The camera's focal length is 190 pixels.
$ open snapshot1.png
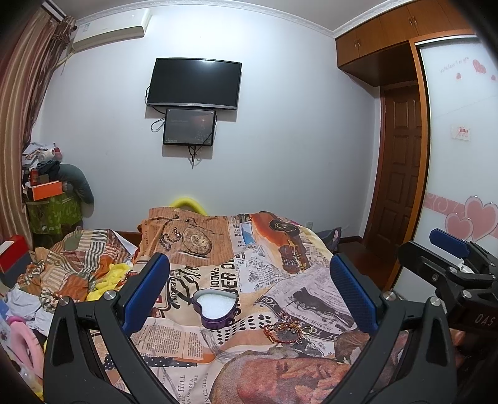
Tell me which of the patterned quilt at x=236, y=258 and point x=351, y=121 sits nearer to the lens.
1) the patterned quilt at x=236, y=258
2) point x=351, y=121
1
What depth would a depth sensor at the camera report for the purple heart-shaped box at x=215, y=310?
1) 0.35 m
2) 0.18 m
1
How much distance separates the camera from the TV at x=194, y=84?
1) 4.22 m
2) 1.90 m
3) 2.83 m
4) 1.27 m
4
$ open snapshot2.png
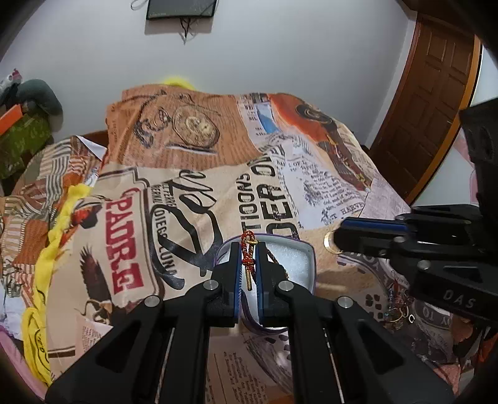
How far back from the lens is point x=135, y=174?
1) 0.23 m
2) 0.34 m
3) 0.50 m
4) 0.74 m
2
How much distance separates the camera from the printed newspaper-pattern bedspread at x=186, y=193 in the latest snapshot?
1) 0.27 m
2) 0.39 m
1
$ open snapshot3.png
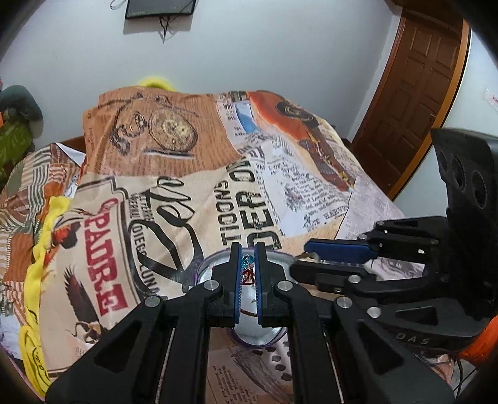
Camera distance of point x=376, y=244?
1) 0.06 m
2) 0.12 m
2
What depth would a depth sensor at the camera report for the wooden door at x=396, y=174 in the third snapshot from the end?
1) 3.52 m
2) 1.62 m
2
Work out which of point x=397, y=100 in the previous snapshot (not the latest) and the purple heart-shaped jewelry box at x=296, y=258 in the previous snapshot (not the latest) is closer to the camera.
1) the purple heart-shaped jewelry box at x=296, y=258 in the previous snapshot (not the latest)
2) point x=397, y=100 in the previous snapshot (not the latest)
1
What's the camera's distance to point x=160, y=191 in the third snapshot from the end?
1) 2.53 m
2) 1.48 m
2
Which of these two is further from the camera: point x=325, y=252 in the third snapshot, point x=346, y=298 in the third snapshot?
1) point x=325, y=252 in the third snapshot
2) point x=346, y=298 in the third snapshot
1
